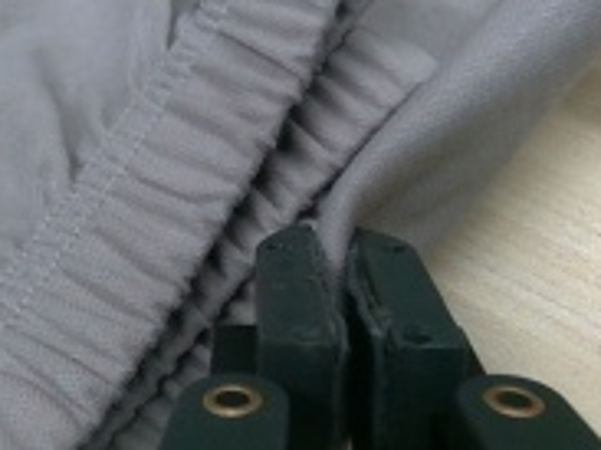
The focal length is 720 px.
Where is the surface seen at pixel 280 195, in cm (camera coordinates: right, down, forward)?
(-0.3, -0.4, 10.5)

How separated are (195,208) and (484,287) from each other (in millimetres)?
47

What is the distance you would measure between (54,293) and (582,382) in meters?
0.086

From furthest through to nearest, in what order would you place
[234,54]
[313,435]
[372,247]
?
[234,54], [372,247], [313,435]

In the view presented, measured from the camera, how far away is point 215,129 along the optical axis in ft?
0.372

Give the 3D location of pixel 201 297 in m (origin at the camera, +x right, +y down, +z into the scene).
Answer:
(-0.014, 0.010, 0.100)

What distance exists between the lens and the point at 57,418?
91 mm

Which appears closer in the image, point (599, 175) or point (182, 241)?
point (182, 241)

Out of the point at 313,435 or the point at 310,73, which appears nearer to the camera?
the point at 313,435

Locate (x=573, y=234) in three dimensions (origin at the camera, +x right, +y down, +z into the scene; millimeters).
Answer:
(49, 2, 131)

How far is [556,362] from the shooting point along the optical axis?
12.2 cm

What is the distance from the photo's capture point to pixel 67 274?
97mm

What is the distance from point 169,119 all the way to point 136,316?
0.114 ft

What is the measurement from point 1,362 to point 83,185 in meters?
0.027

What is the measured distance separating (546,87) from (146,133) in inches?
2.43

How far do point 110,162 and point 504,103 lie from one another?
58mm

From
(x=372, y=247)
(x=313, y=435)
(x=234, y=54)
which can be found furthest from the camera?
(x=234, y=54)

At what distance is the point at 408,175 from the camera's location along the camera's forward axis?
10.5 cm

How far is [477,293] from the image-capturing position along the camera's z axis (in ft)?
0.373

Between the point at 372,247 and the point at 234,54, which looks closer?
the point at 372,247

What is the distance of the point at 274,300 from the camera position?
8.3 centimetres

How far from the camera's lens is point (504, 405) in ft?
0.227

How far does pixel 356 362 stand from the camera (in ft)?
0.268
